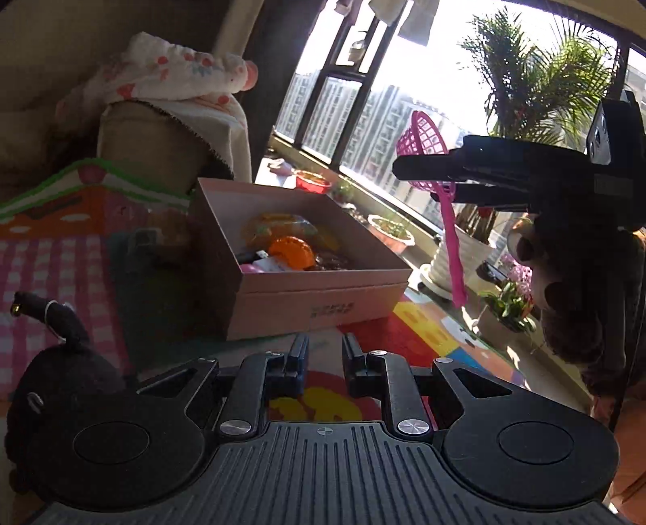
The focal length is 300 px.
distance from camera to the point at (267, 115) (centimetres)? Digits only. 99.3
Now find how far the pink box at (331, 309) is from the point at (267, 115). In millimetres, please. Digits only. 957
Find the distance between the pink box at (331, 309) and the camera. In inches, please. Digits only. 10.7
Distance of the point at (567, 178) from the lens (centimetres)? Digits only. 11.7
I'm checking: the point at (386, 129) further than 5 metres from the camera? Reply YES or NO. NO
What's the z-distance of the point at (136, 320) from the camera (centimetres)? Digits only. 20.7
